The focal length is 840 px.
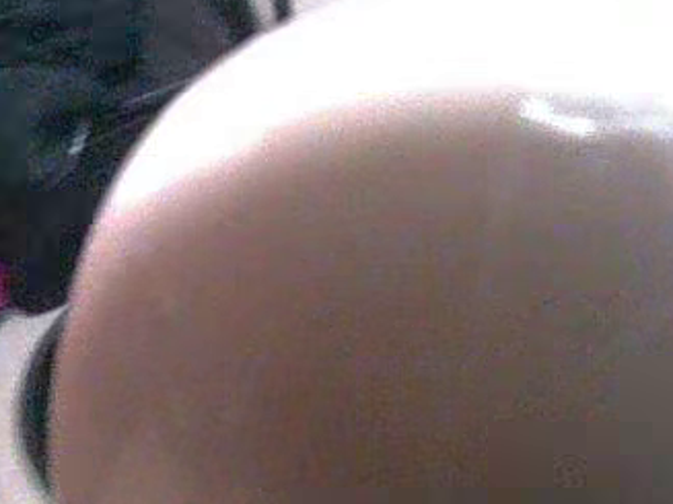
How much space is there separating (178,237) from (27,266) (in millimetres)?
896

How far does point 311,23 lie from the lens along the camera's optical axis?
0.220 feet

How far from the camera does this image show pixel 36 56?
0.796 meters

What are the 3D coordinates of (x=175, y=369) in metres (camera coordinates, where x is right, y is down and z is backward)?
(-0.010, 0.007, -0.053)

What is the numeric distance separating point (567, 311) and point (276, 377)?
1.7 cm

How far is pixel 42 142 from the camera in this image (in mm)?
774

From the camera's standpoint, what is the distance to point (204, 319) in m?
0.052

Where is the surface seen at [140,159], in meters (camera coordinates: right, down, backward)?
(-0.015, -0.007, -0.062)

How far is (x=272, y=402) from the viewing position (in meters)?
0.050

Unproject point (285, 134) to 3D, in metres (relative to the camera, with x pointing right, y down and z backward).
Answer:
(-0.003, -0.007, -0.054)

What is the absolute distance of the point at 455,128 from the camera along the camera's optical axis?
0.169ft

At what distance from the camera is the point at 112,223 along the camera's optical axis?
0.060m

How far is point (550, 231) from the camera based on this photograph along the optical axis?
50 mm

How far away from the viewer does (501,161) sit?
0.166ft

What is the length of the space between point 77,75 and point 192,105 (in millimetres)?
787

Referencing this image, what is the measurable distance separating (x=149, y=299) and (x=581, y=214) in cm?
2.7

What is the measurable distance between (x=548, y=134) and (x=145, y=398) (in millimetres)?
30
